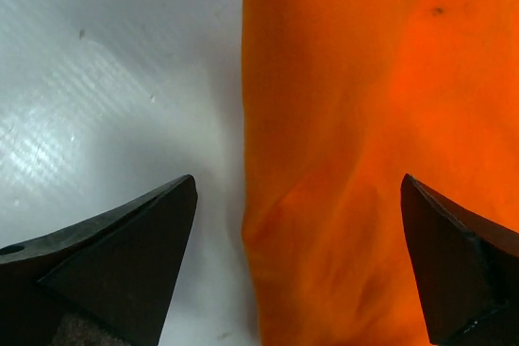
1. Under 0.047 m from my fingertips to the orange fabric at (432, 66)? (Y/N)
N.
